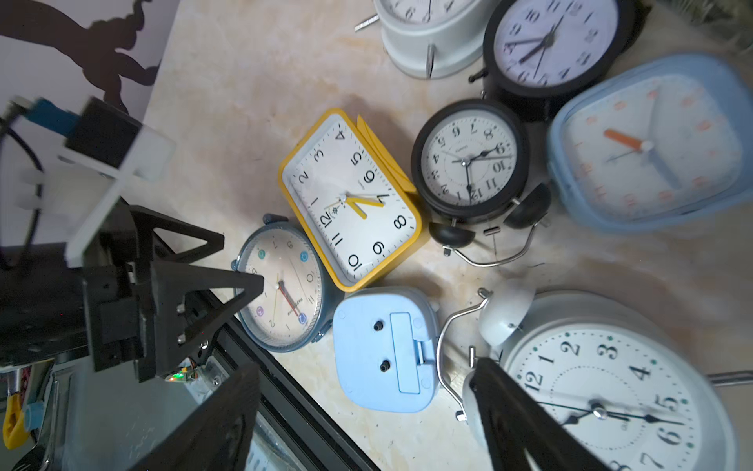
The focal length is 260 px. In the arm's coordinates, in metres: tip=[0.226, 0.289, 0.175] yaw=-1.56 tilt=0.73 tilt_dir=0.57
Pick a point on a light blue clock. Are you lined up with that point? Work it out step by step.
Light blue clock: at (286, 319)
Where the gripper would land if it went straight down: (444, 310)
Gap right in the picture ~ -0.156 m
Gap up in the picture ~ -0.016 m
Picture right, in the arm's axes = (cos(yaw), sin(yaw)) = (cos(-1.56), sin(-1.56)) = (0.011, -1.000)
Picture up, in the arm's axes = (-sin(yaw), cos(yaw)) = (1.000, 0.011)
Move = gap right * picture right + gap up * picture up = -0.156 * (0.011, -1.000) + (-0.016) * (1.000, 0.011) = (-0.018, 0.156) m
New position = tip + move = (0.226, 0.289) + (-0.018, 0.156) = (0.208, 0.445) m
Distance to move = sqrt((-0.018)**2 + 0.156**2) = 0.157 m
Lined up (within 0.02 m)? 0.157 >= 0.02, so no
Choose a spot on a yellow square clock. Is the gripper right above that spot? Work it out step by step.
Yellow square clock: at (351, 195)
Where the gripper would land if it went straight down: (444, 310)
Gap right in the picture ~ -0.078 m
Gap up in the picture ~ 0.100 m
Picture right, in the arm's axes = (cos(yaw), sin(yaw)) = (cos(-1.56), sin(-1.56)) = (0.011, -1.000)
Picture up, in the arm's axes = (-sin(yaw), cos(yaw)) = (1.000, 0.011)
Move = gap right * picture right + gap up * picture up = -0.078 * (0.011, -1.000) + 0.100 * (1.000, 0.011) = (0.099, 0.079) m
New position = tip + move = (0.226, 0.289) + (0.099, 0.079) = (0.325, 0.368) m
Distance to move = sqrt(0.099**2 + 0.079**2) = 0.127 m
Lined up (within 0.02 m)? 0.127 >= 0.02, so no
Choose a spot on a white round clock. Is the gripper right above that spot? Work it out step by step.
White round clock: at (432, 31)
Where the gripper would land if it went straight down: (444, 310)
Gap right in the picture ~ 0.007 m, after correcting for the viewing angle (in raw pixels, the point is left of the landing spot)
Gap up in the picture ~ 0.212 m
Picture right, in the arm's axes = (cos(yaw), sin(yaw)) = (cos(-1.56), sin(-1.56)) = (0.011, -1.000)
Picture up, in the arm's axes = (-sin(yaw), cos(yaw)) = (1.000, 0.011)
Move = gap right * picture right + gap up * picture up = 0.007 * (0.011, -1.000) + 0.212 * (1.000, 0.011) = (0.212, -0.005) m
New position = tip + move = (0.226, 0.289) + (0.212, -0.005) = (0.438, 0.284) m
Distance to move = sqrt(0.212**2 + (-0.005)**2) = 0.212 m
Lined up (within 0.02 m)? 0.212 >= 0.02, so no
